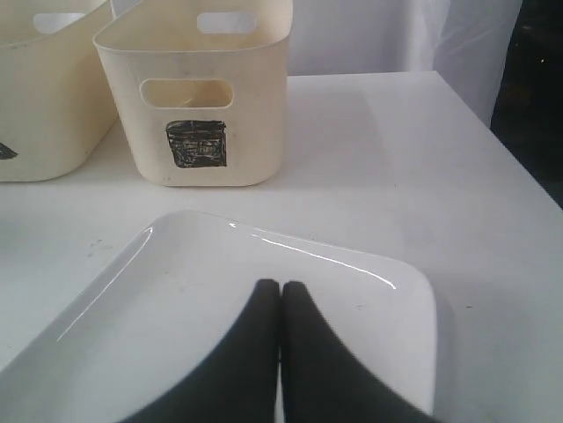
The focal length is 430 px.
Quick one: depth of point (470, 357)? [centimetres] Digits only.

28.5

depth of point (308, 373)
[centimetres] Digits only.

7.2

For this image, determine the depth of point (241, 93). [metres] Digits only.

0.388

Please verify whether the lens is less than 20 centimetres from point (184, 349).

no

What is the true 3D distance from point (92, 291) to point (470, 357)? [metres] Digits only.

0.278

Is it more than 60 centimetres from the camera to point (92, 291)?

no

